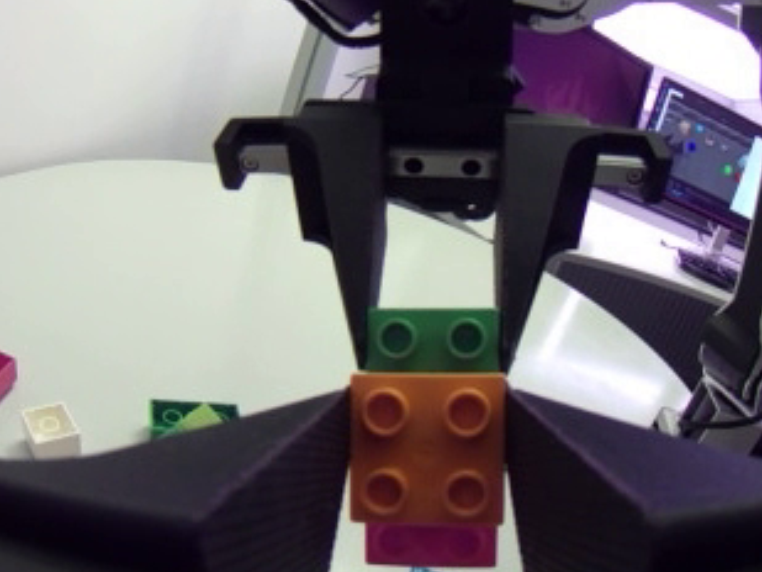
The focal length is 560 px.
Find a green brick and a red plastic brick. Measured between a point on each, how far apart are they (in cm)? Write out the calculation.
Green brick: pixel (425, 341), depth ≈ 12.7 cm
Red plastic brick: pixel (403, 543), depth ≈ 10.7 cm
Offset in the image plane ≈ 4.1 cm
Depth offset = 12.7 - 10.7 = 2.0 cm
Straight-line distance = √(offset in the image plane² + depth offset²) = √(4.1² + 2.0²) = 4.6 cm
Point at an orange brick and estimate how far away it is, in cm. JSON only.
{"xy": [425, 415], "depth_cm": 10.9}
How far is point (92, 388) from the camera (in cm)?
35.1
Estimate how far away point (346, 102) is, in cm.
19.3
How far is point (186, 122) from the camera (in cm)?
102.8
